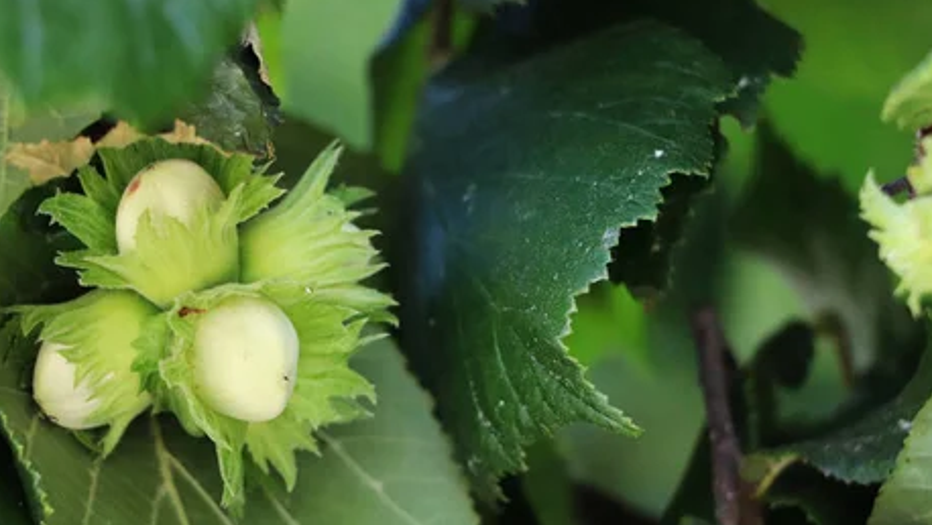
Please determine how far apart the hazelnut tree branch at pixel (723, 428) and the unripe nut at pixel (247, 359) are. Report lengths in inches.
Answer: They're about 4.5in apart.
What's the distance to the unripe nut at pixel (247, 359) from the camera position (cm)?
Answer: Close to 24.5cm.
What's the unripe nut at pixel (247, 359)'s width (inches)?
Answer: About 0.6in, judging by the image.
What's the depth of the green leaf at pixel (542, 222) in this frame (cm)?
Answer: 28.2cm, roughly.
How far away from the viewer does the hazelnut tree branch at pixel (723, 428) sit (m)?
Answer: 0.326m or so.
